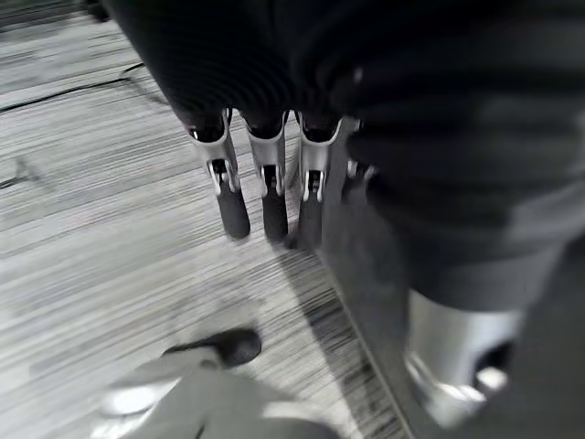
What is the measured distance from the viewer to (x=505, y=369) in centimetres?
7.2

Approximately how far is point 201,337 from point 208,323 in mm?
27

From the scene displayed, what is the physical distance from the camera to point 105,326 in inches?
20.49

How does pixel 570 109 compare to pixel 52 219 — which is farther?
pixel 52 219

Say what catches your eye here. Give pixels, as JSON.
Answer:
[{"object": "striped grey floor", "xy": [111, 238]}]

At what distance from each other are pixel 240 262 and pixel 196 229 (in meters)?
0.117

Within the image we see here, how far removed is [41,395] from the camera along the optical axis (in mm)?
479

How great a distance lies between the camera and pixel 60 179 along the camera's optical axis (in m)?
0.578

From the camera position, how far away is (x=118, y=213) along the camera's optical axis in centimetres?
57.8

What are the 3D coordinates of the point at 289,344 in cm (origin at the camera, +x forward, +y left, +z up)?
(56.3, 2.1, -21.2)

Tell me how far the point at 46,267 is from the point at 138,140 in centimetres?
31.1

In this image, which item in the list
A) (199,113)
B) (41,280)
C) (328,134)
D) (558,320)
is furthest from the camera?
(41,280)

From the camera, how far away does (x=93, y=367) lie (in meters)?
0.501

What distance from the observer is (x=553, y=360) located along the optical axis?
175mm

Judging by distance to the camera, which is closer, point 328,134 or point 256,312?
point 328,134

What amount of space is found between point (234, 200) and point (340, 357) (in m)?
0.519

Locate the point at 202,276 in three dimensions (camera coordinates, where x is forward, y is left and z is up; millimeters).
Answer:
(570, 195, -79)

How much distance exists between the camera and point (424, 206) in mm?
49
